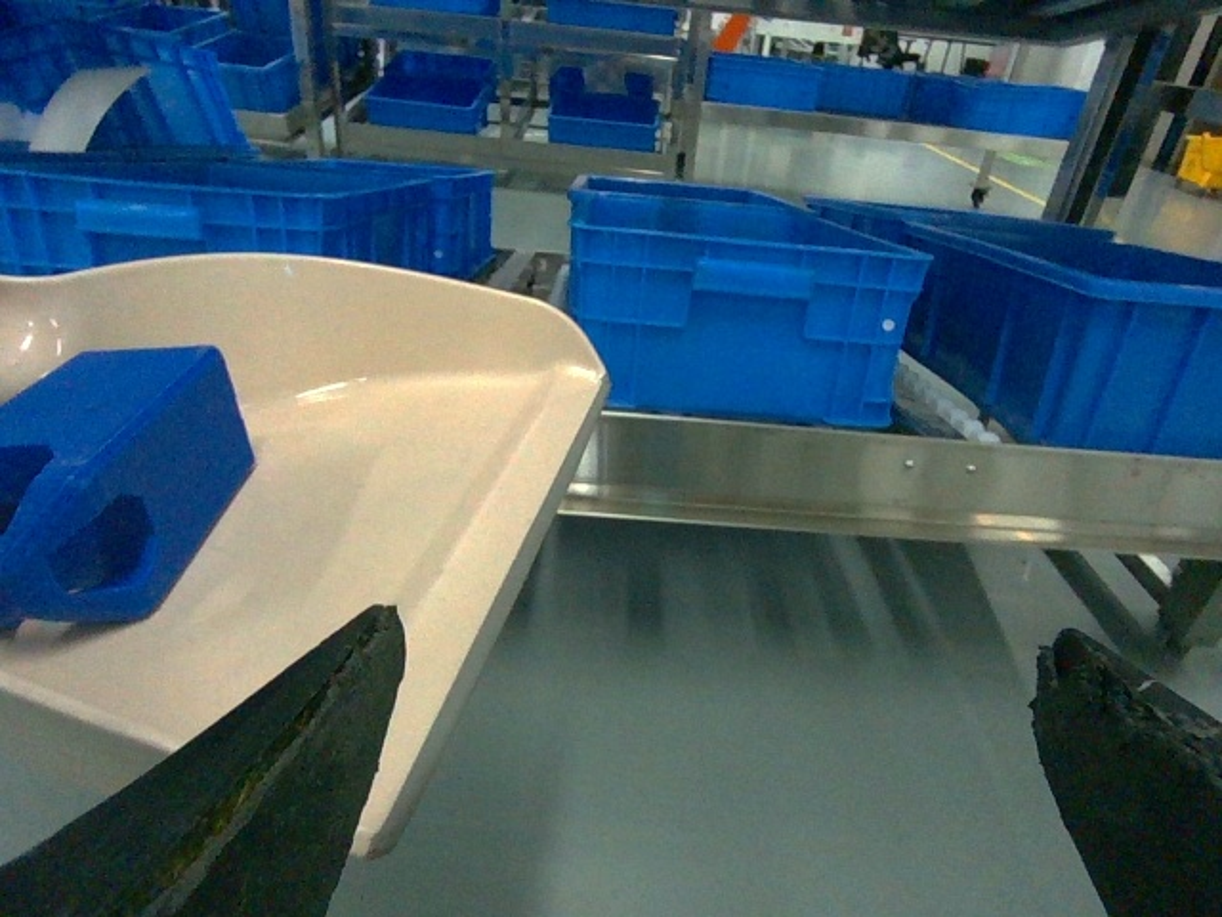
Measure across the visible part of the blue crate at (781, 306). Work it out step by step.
Actual size ≈ 28.6 cm
Opposite edges: (569, 289), (905, 317)
Size in pixels = √((905 - 569)² + (317 - 289)²) = 337 px
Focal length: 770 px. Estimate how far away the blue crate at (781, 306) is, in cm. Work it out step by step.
Depth = focal length · actual size / size in pixels = 770 · 28.6 / 337 = 65.3 cm
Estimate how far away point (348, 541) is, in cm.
25.3
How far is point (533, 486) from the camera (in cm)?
26.6
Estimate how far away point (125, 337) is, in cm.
28.6
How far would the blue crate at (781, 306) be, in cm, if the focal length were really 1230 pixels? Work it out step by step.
Depth = focal length · actual size / size in pixels = 1230 · 28.6 / 337 = 104.4 cm
